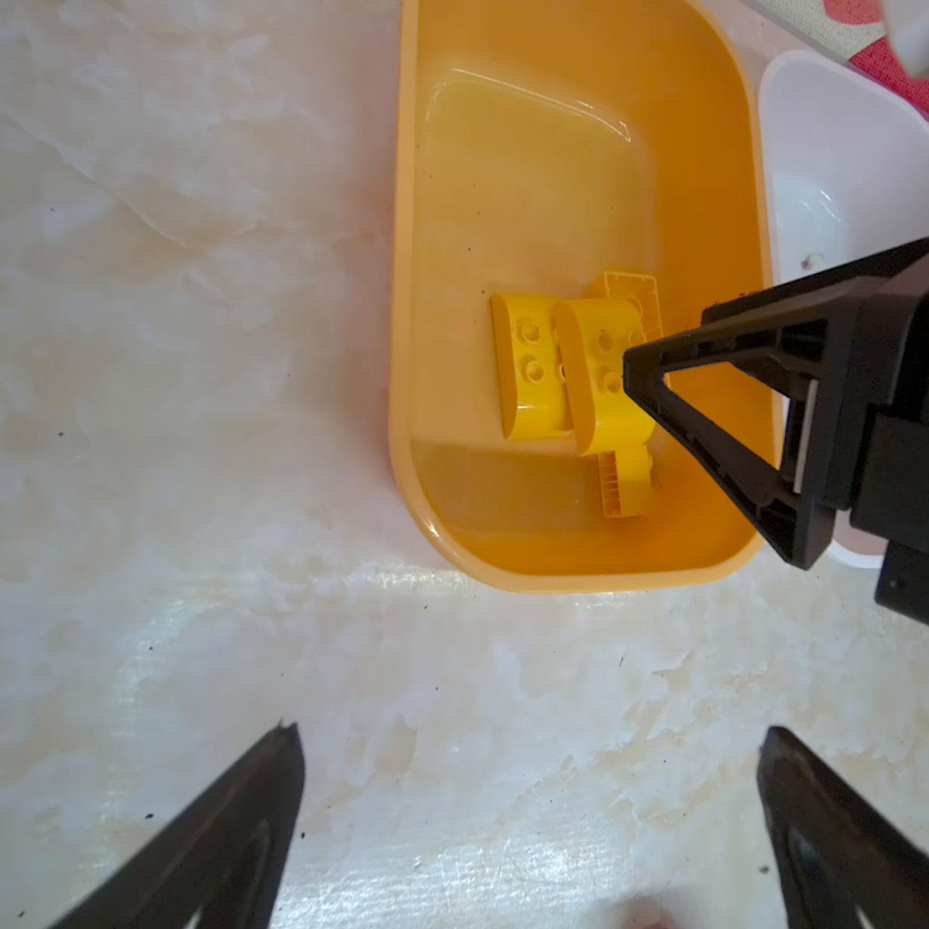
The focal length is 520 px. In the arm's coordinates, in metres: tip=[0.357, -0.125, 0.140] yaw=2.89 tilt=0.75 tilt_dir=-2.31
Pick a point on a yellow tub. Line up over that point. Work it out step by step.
Yellow tub: pixel (578, 162)
Going straight down, the gripper lands at: (397, 645)
Error right in the image ≈ 0.083 m
Error up in the image ≈ 0.223 m
Image right, in the arm's axes = (cos(yaw), sin(yaw)) = (cos(2.89), sin(2.89)) = (-0.969, 0.249)
Image up, in the arm's axes = (-sin(yaw), cos(yaw)) = (-0.249, -0.969)
Move = error right × image right + error up × image up = 0.083 × (-0.969, 0.249) + 0.223 × (-0.249, -0.969) = (-0.136, -0.195) m
New position = tip + move = (0.357, -0.125) + (-0.136, -0.195) = (0.221, -0.320) m
Distance to move = √((-0.136)² + (-0.195)²) = 0.238 m
Lined up before the move (within 0.02 m)? 0.238 ≥ 0.02, so no
